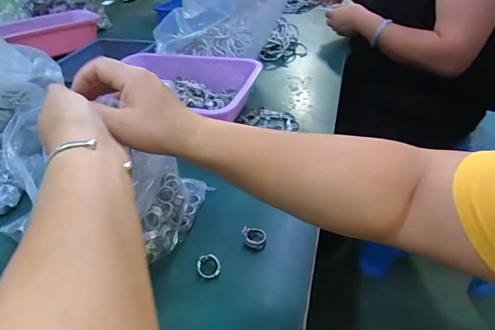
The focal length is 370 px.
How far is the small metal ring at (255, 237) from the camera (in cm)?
44.8
